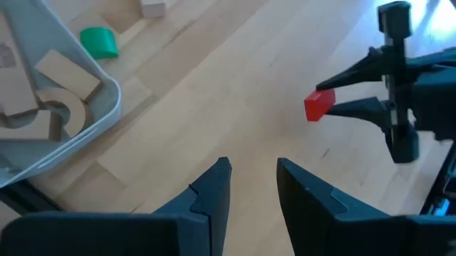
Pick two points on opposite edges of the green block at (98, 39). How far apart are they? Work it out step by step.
Real span ≈ 3.5 cm
Endpoints: (97, 27), (100, 58)
Apparent span = √((100 − 97)² + (58 − 27)²) = 31 px
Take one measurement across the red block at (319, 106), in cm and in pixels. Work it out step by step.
Real span ≈ 3.3 cm
Endpoints: (318, 91), (321, 116)
Apparent span = √((321 − 318)² + (116 − 91)²) = 25 px
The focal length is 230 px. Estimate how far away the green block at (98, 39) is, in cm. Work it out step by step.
Depth = focal length × real span / apparent span = 230 × 3.5 / 31 = 26.0 cm
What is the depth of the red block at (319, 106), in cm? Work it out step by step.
Depth = focal length × real span / apparent span = 230 × 3.3 / 25 = 30.4 cm
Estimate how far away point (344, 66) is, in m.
0.418
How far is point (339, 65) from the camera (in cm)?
41.4
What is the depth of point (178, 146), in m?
0.301
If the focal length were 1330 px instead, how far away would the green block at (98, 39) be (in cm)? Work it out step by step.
Depth = focal length × real span / apparent span = 1330 × 3.5 / 31 = 150.2 cm
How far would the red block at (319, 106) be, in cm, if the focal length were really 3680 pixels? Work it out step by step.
Depth = focal length × real span / apparent span = 3680 × 3.3 / 25 = 485.8 cm
